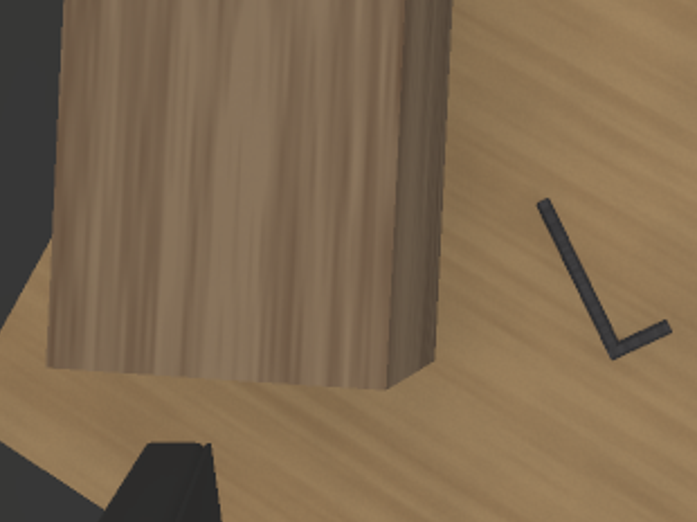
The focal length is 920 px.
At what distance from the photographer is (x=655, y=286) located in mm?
192

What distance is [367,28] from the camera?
0.15 metres

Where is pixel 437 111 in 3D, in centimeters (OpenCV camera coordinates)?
(1.8, -3.1, 18.9)

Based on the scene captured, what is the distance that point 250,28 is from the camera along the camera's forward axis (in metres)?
0.15

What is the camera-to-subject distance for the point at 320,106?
15.2 centimetres

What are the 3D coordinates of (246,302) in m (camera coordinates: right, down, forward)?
(-0.017, 0.007, 0.154)

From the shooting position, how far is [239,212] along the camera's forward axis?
6.11 inches

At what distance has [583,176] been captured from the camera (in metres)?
0.20

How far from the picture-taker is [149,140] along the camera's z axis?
0.522 ft

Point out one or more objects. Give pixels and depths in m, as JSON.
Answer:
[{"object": "hex key", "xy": [590, 293], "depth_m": 0.193}, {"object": "block", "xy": [255, 59], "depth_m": 0.155}]

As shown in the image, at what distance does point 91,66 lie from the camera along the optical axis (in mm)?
162
